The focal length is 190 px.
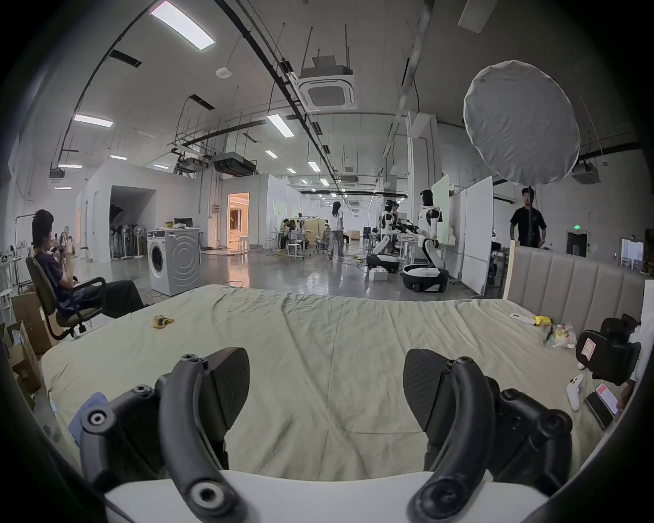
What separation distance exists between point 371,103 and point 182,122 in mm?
6526

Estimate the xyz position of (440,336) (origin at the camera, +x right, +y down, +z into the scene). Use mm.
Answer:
(408, 268, 590)

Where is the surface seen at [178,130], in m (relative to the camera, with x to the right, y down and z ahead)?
(-5.471, -4.858, 4.609)

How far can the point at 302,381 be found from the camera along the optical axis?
1.307 ft

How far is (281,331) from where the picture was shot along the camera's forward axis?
0.631 meters

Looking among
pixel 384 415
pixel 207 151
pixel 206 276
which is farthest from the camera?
pixel 207 151

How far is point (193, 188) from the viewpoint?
617.9cm

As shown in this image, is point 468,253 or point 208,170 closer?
point 468,253

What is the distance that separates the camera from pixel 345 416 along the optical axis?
0.298 meters

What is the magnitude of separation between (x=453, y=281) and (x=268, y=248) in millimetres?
5903

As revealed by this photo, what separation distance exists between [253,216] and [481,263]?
692.4 cm

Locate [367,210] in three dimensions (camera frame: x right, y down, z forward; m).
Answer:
(1.496, -1.943, 6.948)

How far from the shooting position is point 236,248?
21.865ft

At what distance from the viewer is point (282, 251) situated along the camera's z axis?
20.806 ft

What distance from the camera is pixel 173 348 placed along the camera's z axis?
429mm

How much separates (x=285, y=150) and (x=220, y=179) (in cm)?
289.3

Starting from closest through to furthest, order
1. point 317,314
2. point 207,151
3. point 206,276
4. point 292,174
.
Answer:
point 317,314
point 206,276
point 207,151
point 292,174

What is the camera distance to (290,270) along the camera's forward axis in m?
4.193

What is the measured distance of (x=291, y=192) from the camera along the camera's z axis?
294.66 inches

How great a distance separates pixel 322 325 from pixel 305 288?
234.1 cm

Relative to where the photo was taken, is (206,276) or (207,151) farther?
(207,151)

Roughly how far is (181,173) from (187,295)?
8.007 m
